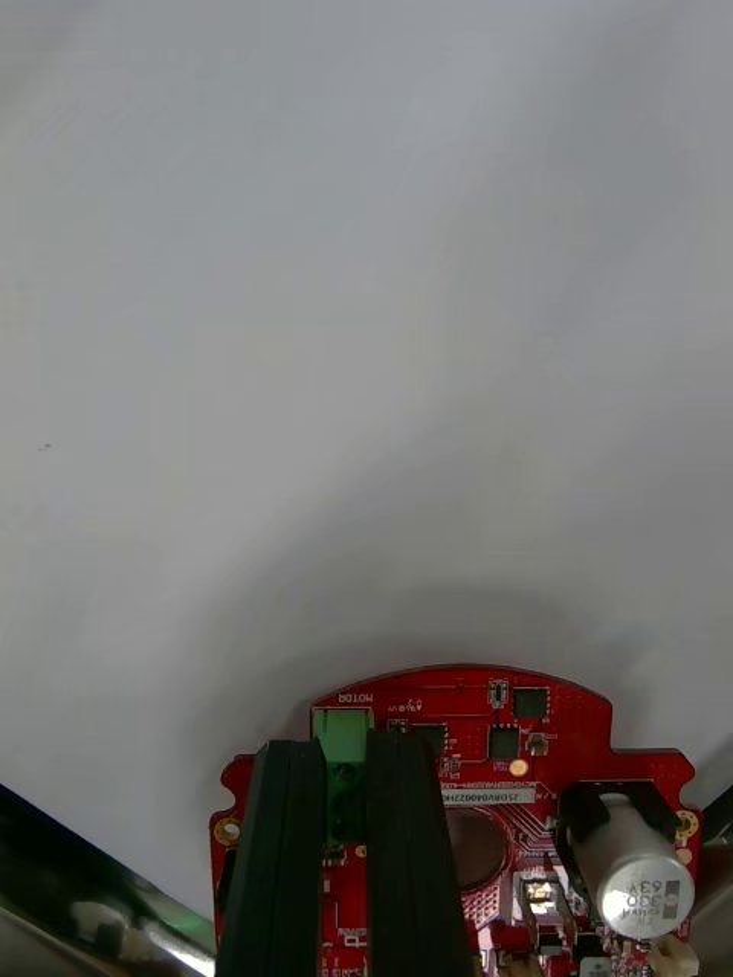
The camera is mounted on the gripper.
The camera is 10.2 cm above the tabletop.
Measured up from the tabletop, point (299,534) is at 0.0 cm.
